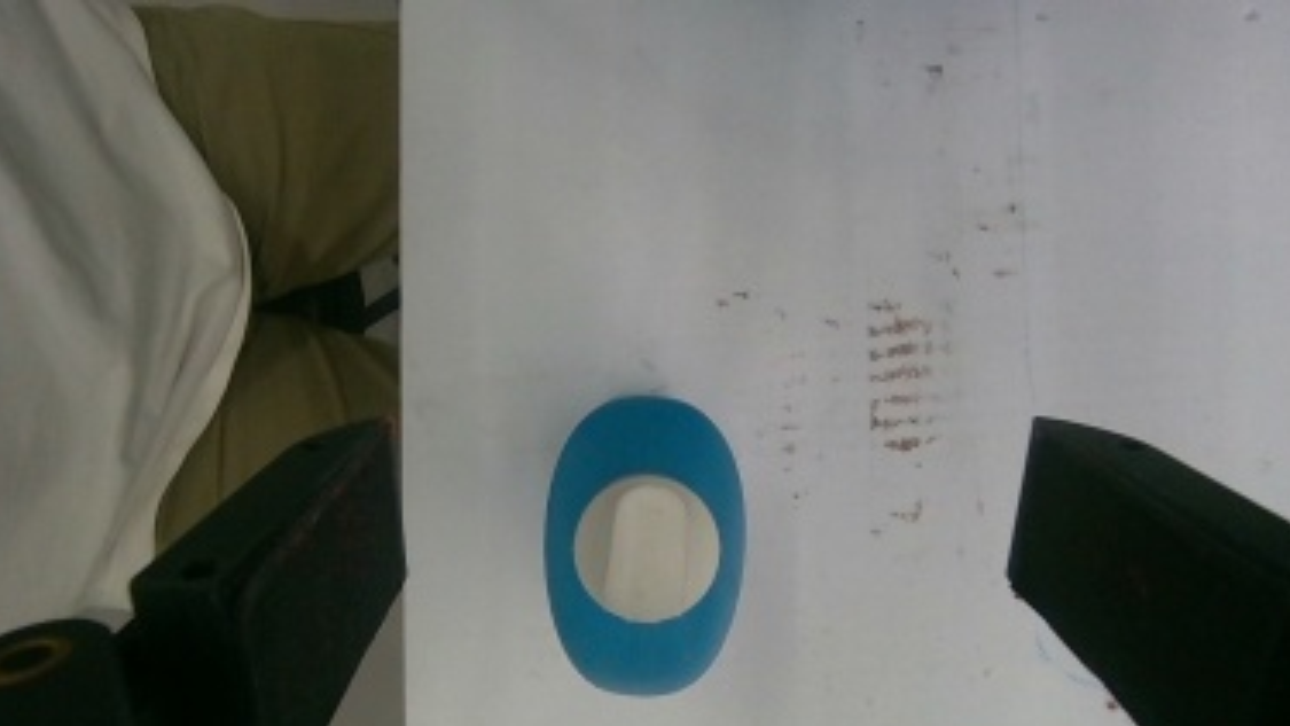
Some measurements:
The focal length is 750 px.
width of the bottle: 52mm.
